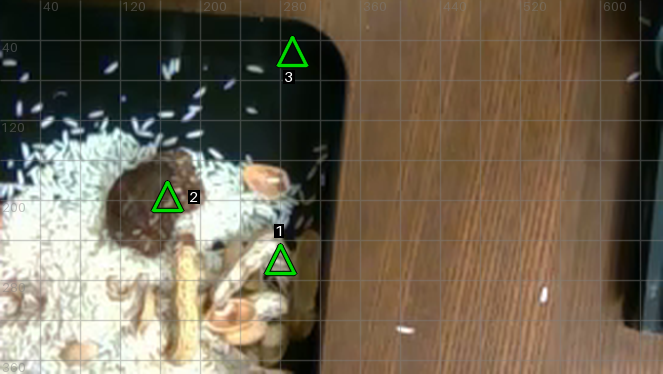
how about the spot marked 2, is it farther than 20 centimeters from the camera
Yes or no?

Yes

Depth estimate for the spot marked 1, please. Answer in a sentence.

Seen from the camera, the spot marked 1 lies at a depth of 32.7 centimeters.

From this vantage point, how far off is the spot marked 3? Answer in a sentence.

From the lens, the spot marked 3 is about 34.1 centimeters away.

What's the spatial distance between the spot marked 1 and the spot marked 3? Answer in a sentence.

A straight line from the spot marked 1 to the spot marked 3 would be 8.9 centimeters long.

